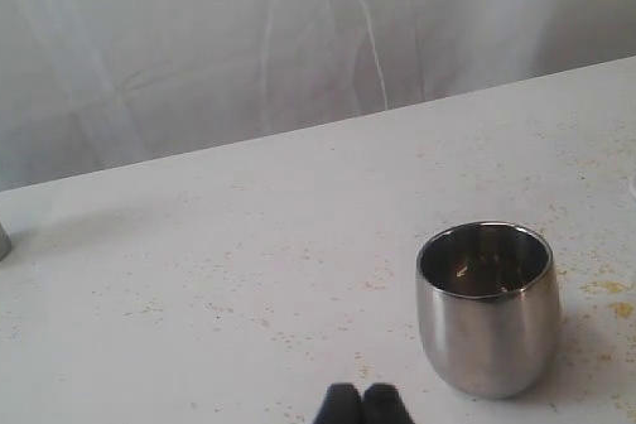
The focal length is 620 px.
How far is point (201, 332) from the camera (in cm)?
41.7
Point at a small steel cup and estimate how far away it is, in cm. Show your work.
Position in the image: (473, 347)
Endpoints: (488, 222), (488, 398)
Size in pixels = 398 - 222 = 176 px
Real size ≈ 9.1 cm
Depth = focal length × real size / size in pixels = 620 × 9.1 / 176 = 32.1 cm
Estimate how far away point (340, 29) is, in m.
0.726
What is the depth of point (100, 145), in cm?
78.0
